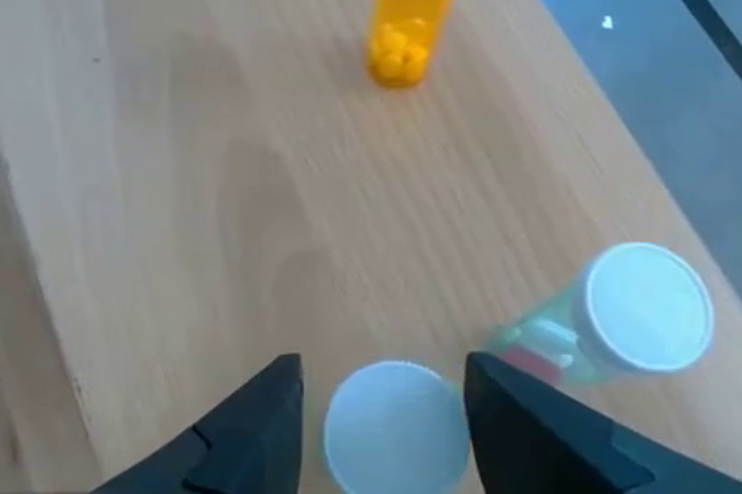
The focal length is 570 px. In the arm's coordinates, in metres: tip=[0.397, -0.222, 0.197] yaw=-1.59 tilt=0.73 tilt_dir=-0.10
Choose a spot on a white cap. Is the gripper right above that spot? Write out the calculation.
White cap: pixel (396, 434)
Where the gripper would land: (394, 373)
Error right in the picture ≈ -0.001 m
Error up in the picture ≈ -0.012 m
Picture right, in the arm's axes = (cos(yaw), sin(yaw)) = (cos(-1.59), sin(-1.59)) = (-0.019, -1.000)
Picture up, in the arm's axes = (-sin(yaw), cos(yaw)) = (1.000, -0.019)
Move = error right * picture right + error up * picture up = -0.001 * (-0.019, -1.000) + (-0.012) * (1.000, -0.019) = (-0.012, 0.001) m
Goal = tip + move = (0.397, -0.222) + (-0.012, 0.001) = (0.385, -0.221) m
Distance to move = sqrt((-0.012)^2 + 0.001^2) = 0.012 m
Lined up (within 0.02 m)? 0.012 < 0.02, so yes
